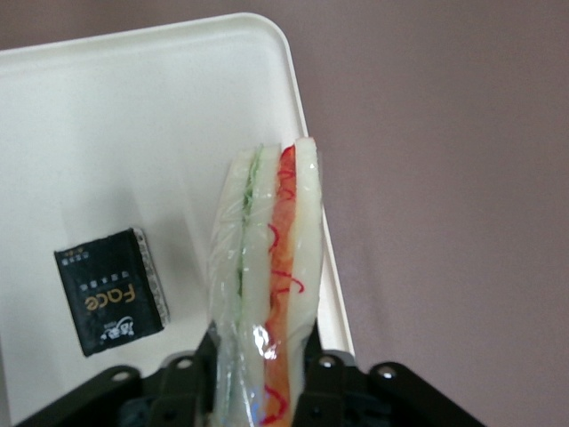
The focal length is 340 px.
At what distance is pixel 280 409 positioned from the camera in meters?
0.118

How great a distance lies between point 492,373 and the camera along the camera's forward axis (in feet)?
0.865

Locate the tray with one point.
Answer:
(133, 133)

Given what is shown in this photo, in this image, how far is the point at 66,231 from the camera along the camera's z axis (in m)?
0.252

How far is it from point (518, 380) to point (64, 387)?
34.1 cm

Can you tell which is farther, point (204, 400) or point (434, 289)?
point (434, 289)

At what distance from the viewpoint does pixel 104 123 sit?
25.9 cm

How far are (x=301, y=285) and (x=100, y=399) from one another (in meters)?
0.075

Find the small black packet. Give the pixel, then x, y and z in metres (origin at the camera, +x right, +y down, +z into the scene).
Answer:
[111,290], at (-0.115, 0.050, 0.222)

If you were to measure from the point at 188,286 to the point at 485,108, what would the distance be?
10.88 inches

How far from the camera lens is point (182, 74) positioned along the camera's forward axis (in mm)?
265

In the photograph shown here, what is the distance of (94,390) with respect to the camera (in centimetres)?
9.5

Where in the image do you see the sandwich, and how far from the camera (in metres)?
[267,294], 0.133 metres

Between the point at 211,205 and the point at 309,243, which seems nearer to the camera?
the point at 309,243

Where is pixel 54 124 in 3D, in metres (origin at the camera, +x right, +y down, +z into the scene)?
(-0.177, -0.067, 0.257)

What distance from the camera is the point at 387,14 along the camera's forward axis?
281 millimetres

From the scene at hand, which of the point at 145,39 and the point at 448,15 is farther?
the point at 448,15

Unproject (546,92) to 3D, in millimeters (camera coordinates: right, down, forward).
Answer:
(216, -101, 284)

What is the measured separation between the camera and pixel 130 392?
0.100 meters

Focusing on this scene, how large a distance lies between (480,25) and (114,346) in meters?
0.374
